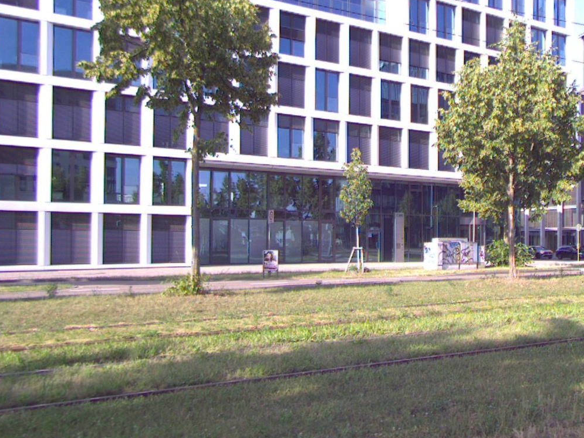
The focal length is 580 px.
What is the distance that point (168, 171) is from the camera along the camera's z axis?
3728 centimetres

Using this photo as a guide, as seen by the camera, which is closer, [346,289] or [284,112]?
[346,289]

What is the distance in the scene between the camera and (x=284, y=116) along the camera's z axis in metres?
40.2

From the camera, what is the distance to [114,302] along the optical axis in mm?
11904

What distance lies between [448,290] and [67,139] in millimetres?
27181

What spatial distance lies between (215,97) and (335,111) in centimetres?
2694

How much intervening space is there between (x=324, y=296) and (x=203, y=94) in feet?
17.9

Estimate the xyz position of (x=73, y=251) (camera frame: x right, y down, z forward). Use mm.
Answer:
(-12347, 1824, 34982)

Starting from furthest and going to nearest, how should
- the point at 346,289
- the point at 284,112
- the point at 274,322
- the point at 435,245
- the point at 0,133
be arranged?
the point at 284,112
the point at 0,133
the point at 435,245
the point at 346,289
the point at 274,322

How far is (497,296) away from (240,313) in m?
5.83

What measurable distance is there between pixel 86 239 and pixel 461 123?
24.7m

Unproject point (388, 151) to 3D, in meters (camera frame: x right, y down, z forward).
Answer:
(7.38, -4.98, 43.54)

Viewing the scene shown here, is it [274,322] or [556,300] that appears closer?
[274,322]

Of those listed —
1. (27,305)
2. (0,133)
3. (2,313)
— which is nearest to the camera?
(2,313)

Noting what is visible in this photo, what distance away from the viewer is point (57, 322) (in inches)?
391

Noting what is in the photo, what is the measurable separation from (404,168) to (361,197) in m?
16.8

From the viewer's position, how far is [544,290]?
44.4 feet

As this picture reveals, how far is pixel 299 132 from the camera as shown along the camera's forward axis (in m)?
40.7

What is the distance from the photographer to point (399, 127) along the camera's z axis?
43790 millimetres

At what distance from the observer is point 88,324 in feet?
31.2

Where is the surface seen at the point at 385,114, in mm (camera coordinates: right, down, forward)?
(7153, -7648, 43457)

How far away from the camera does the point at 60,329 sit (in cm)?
905

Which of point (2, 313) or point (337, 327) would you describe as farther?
point (2, 313)
